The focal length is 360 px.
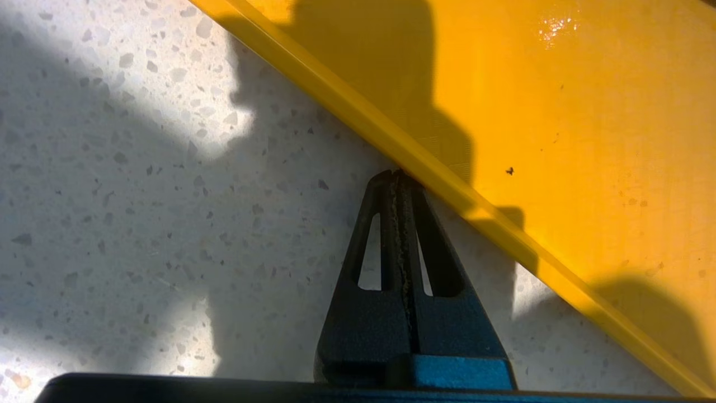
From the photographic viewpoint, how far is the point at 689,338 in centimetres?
16.6

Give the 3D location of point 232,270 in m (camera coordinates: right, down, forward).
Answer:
(-0.047, 0.025, 0.129)

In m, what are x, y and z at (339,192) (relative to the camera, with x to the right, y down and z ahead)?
(-0.008, -0.003, 0.136)

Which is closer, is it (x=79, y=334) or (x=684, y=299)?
(x=79, y=334)

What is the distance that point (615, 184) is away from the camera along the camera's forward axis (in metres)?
0.15

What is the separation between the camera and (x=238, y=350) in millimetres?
131

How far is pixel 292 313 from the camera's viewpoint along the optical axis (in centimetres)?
13.5

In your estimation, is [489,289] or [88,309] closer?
[88,309]

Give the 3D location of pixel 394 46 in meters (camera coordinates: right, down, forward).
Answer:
(0.011, -0.055, 0.128)

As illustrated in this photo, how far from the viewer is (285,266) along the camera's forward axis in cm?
13.4

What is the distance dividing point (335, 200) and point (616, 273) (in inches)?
4.94

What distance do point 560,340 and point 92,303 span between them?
183 millimetres

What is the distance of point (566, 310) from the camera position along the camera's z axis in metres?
0.16

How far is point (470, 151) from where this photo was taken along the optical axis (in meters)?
0.13

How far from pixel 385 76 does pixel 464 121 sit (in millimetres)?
33

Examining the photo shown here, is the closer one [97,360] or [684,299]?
[97,360]

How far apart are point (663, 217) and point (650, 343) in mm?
54

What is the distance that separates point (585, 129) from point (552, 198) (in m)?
0.03

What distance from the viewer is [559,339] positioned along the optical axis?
15.8 cm

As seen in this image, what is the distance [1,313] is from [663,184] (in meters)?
0.25

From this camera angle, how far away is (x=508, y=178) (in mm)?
137
